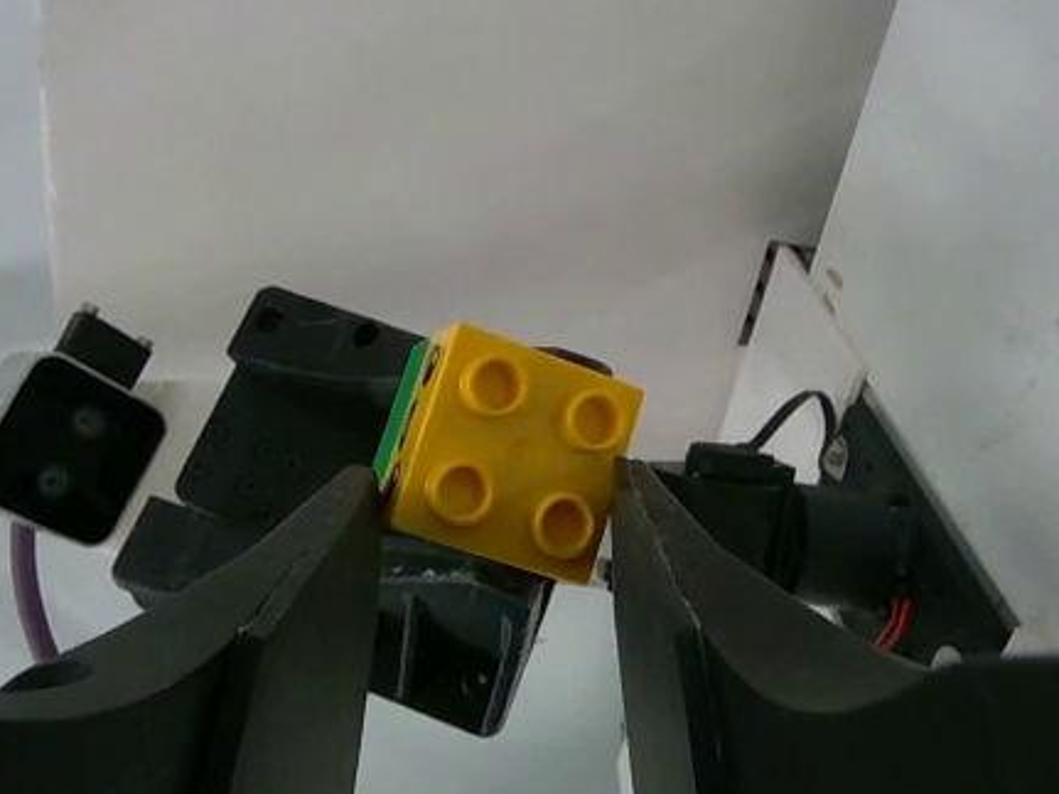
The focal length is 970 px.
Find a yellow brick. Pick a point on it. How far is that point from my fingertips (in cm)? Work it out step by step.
Where the fingertips would meet: pixel (498, 481), depth ≈ 14.9 cm
Yellow brick: pixel (504, 460), depth ≈ 13.8 cm
Forward = object depth − fingertip depth = 13.8 − 14.9 = -1.1 cm
Right of the fingertips ≈ 0.1 cm
Down from the fingertips ≈ -0.4 cm
Total distance = √(forward² + right² + down²) = √((-1.1)² + 0.1² + (-0.4)²) = 1.2 cm
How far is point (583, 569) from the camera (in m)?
0.14
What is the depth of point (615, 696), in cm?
104.8
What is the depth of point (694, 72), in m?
0.69
